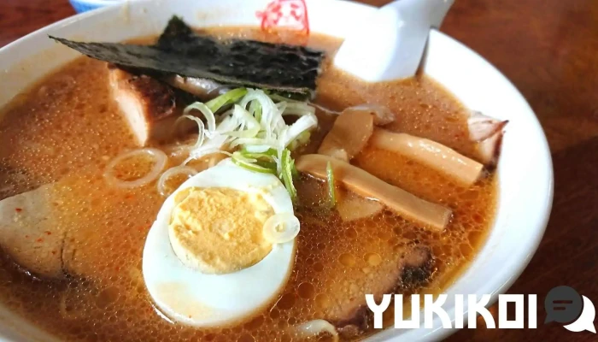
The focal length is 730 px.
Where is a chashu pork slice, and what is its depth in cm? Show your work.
Position in the image: (144, 104)
Edges: (113, 66), (170, 136)
Size in pixels = sqrt((170 - 113)^2 + (136 - 66)^2) = 90 px
Actual size: about 3.0 cm
Distance from the camera = focal length * actual size / size in pixels = 730 * 3.0 / 90 = 24.3 cm
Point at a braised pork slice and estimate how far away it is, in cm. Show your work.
Position in the image: (377, 285)
Edges: (328, 321), (430, 253)
Size in pixels = sqrt((430 - 328)^2 + (321 - 253)^2) = 123 px
Actual size: about 3.3 cm
Distance from the camera = focal length * actual size / size in pixels = 730 * 3.3 / 123 = 19.6 cm
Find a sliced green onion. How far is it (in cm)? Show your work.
Position in the image: (288, 174)
Edges: (284, 149), (293, 202)
Size in pixels = sqrt((293 - 284)^2 + (202 - 149)^2) = 54 px
Actual size: about 1.6 cm
Distance from the camera = focal length * actual size / size in pixels = 730 * 1.6 / 54 = 21.6 cm
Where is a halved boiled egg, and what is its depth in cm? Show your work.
Position in the image: (221, 246)
Edges: (168, 316), (272, 174)
Size in pixels = sqrt((272 - 168)^2 + (316 - 174)^2) = 176 px
Actual size: about 4.8 cm
Distance from the camera = focal length * actual size / size in pixels = 730 * 4.8 / 176 = 19.9 cm
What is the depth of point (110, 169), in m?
0.232
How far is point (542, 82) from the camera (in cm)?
27.2
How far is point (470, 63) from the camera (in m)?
0.253
